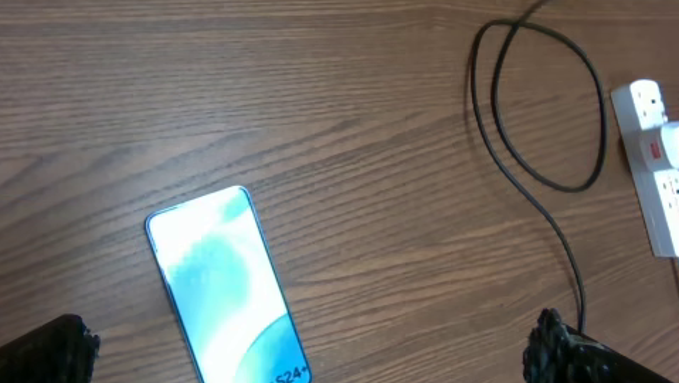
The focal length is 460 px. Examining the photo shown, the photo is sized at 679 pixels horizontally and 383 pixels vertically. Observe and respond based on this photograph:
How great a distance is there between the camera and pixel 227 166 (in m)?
0.342

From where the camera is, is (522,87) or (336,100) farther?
(522,87)

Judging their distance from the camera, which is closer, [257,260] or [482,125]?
[257,260]

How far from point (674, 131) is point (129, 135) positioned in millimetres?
547

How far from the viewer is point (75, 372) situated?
0.292ft

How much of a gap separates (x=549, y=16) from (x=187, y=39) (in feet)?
1.345

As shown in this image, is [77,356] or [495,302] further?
[495,302]

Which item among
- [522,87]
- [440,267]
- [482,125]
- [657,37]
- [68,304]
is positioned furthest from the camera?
[657,37]

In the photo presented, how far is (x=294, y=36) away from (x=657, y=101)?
1.466ft

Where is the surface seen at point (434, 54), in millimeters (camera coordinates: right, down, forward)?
(91, -132, 446)

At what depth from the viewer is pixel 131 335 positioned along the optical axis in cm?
30.0

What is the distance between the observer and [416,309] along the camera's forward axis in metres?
0.401

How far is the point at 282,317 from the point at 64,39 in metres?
0.248

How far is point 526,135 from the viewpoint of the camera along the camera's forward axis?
488 millimetres

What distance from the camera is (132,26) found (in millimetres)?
322

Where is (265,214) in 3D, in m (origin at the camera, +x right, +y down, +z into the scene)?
(-0.057, 0.018, 0.351)

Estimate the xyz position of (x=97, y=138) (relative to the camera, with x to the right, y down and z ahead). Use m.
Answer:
(-0.165, -0.036, 0.304)

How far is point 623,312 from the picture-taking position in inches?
20.54

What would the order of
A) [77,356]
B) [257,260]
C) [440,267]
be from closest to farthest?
[77,356]
[257,260]
[440,267]

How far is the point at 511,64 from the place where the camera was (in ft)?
1.614

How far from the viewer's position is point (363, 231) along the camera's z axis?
387mm

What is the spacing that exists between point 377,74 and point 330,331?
0.224 m

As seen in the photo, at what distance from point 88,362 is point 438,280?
0.353 metres
